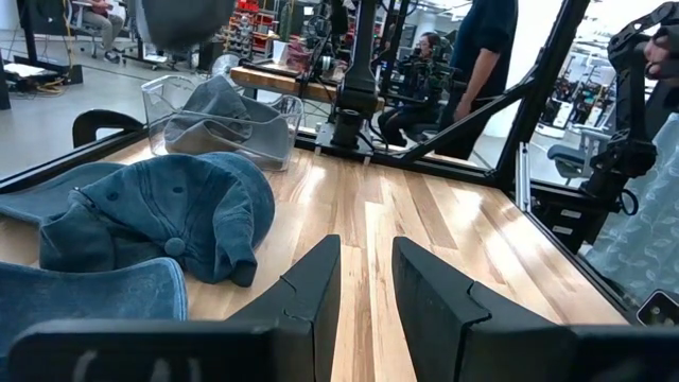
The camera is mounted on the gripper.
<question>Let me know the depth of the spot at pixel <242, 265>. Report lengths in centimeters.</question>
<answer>about 32.9 cm</answer>
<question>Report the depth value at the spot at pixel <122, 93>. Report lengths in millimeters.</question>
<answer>about 3923 mm</answer>
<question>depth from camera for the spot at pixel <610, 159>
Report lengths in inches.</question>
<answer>about 26.5 in</answer>
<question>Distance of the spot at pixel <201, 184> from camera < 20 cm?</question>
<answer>nope</answer>
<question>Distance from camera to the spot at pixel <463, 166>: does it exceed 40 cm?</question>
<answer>yep</answer>
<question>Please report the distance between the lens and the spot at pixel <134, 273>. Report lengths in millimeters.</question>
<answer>about 282 mm</answer>
